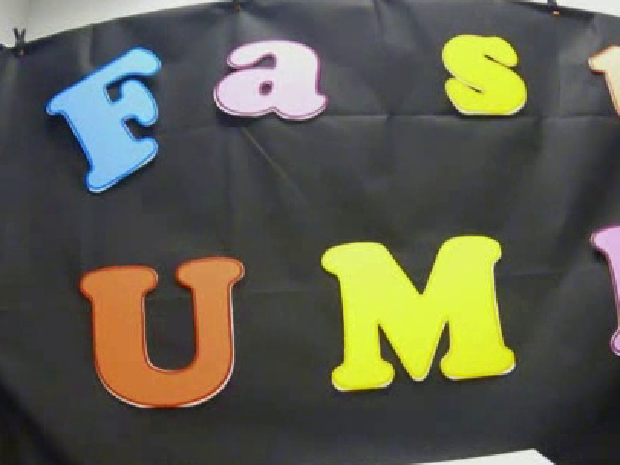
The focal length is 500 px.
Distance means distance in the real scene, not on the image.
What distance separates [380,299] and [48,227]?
2.210 ft

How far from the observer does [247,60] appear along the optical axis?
3.348 ft

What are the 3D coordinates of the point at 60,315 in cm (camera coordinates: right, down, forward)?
(-47.7, 16.0, 83.5)

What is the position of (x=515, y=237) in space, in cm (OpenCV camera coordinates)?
(40.2, -0.2, 90.8)

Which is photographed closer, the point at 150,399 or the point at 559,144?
the point at 150,399

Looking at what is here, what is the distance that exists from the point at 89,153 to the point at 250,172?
344 millimetres

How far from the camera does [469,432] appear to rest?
790mm

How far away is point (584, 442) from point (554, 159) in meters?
0.660

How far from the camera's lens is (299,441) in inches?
30.63

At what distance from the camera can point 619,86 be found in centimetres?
97.1

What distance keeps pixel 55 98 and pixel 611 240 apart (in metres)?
1.229

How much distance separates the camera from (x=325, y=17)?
1057mm

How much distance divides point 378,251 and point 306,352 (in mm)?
249

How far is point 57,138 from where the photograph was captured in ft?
3.152

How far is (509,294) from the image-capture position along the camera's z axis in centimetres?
87.7

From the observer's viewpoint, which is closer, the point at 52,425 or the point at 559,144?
the point at 52,425

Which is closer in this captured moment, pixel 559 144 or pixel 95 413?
pixel 95 413

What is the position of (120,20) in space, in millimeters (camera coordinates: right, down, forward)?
(-453, -621, 1047)

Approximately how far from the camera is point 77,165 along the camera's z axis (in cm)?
94.4

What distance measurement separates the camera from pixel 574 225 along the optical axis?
0.899 metres

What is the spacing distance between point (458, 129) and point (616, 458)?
0.831 m
